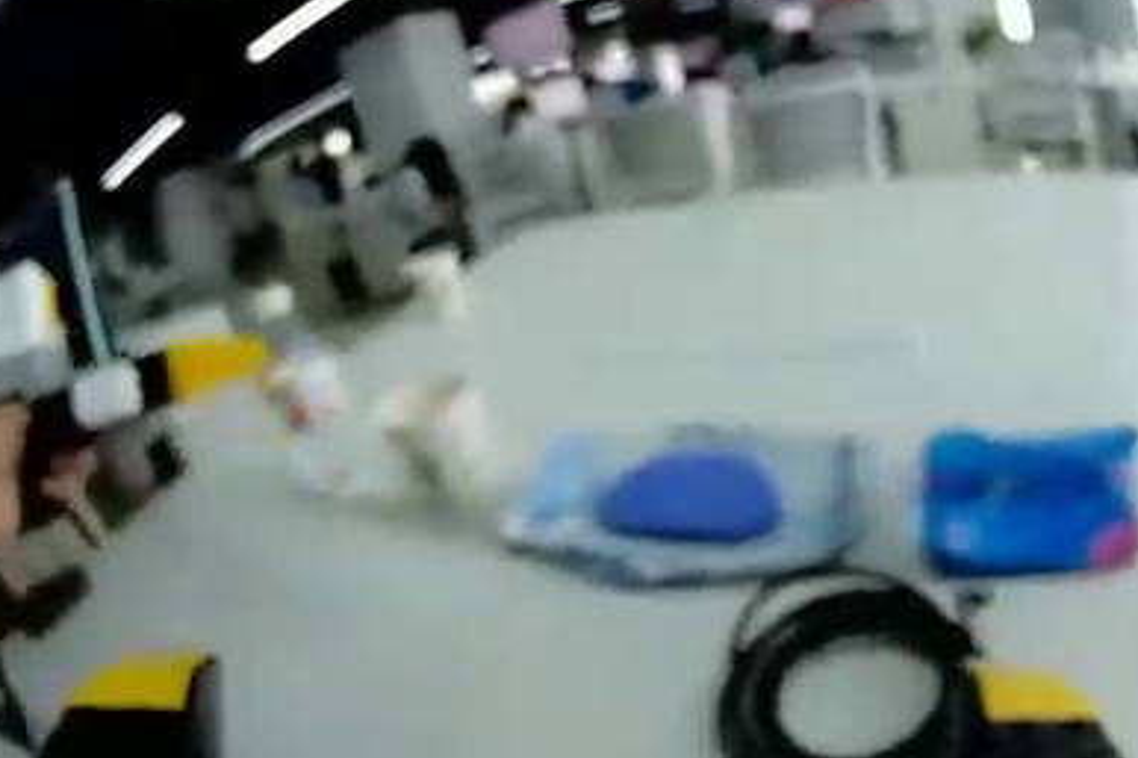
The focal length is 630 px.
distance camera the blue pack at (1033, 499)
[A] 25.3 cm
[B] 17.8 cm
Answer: A
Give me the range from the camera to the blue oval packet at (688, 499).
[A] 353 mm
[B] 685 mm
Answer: A
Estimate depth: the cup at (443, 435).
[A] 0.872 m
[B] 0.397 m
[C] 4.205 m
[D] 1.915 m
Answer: B
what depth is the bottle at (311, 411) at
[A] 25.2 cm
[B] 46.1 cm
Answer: B
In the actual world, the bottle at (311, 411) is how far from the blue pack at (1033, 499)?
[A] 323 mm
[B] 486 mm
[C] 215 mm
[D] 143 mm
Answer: B
